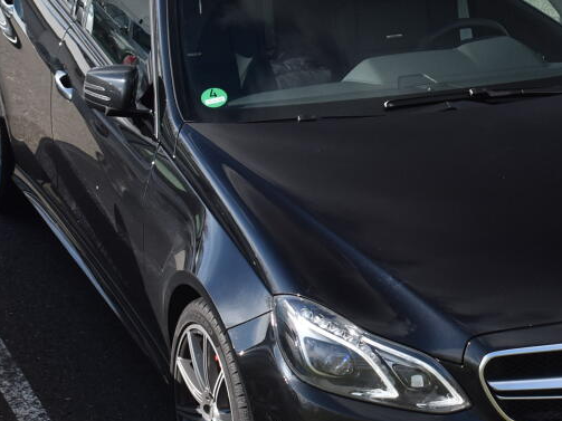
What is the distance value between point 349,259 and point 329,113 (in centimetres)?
82

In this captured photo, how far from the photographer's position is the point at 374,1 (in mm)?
5371

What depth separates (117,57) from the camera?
5446 millimetres

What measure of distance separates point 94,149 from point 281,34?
2.68ft

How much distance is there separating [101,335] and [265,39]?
145cm

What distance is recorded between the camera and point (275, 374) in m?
4.18

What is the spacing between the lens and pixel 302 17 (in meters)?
5.26

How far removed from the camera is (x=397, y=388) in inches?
160

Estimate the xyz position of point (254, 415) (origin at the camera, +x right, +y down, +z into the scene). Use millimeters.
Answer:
(-70, 546, 4281)

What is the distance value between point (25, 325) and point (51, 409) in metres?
0.66

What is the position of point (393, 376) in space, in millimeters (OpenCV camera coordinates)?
(287, 424, 4070)

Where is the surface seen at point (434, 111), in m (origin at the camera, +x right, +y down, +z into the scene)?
(0.48, -0.32, 5.04)

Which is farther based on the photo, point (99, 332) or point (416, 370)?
point (99, 332)

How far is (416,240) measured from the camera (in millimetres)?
4378

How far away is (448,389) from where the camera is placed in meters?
4.04

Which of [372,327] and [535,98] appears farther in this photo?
[535,98]

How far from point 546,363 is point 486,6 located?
184 centimetres

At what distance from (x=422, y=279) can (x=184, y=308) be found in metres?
0.84

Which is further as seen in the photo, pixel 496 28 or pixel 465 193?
pixel 496 28

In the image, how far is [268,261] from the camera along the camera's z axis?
435 cm

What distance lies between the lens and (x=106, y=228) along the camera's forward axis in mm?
5476
